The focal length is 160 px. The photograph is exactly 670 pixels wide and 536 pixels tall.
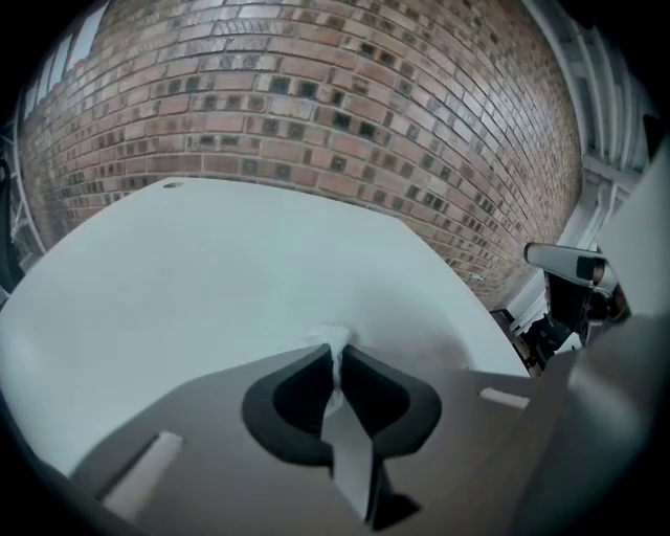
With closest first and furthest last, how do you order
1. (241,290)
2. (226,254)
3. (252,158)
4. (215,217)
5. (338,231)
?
(241,290)
(226,254)
(215,217)
(338,231)
(252,158)

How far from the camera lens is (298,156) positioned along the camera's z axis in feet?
1.270

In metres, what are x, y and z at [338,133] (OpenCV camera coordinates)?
(0.009, -0.374, 0.362)

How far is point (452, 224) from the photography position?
2.028 feet

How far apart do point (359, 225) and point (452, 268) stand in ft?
2.626

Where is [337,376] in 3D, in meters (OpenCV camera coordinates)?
(0.002, 0.078, 0.100)

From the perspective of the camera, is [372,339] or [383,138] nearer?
[372,339]

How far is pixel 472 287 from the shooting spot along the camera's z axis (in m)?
1.024

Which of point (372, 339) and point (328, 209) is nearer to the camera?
point (372, 339)

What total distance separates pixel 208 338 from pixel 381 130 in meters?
0.576

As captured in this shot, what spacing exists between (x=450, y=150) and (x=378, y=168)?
0.297m

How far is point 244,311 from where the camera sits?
12.0cm

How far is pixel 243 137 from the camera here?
32.2 cm

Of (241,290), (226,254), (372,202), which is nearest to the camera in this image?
(241,290)

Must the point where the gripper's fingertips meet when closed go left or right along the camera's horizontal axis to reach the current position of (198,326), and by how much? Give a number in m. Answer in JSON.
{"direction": "left", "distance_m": 0.113}

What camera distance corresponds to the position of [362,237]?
310 millimetres

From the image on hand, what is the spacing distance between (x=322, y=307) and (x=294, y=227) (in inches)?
6.39

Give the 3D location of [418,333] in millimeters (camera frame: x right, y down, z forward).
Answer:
(91, 72, 154)

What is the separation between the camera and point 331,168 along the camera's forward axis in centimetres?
42.2

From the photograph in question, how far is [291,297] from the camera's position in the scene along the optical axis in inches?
5.79

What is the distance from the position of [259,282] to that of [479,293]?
5.667ft

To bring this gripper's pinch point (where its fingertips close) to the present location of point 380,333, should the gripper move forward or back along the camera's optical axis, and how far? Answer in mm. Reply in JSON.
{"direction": "forward", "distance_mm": 33}

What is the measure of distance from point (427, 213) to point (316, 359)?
2.209ft

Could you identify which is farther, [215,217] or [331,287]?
[215,217]

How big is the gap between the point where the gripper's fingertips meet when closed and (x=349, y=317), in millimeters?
39

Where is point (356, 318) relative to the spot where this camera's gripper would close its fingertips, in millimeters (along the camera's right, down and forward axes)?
(13, -3, 39)

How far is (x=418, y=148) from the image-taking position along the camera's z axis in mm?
405
